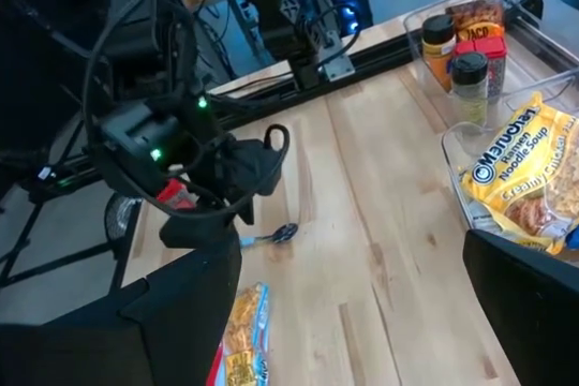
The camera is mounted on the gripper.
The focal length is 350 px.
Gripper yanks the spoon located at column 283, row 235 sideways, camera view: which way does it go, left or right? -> right
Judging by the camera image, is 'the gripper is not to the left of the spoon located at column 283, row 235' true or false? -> true
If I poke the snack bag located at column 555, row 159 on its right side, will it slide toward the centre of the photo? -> yes
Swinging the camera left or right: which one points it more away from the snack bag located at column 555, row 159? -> left
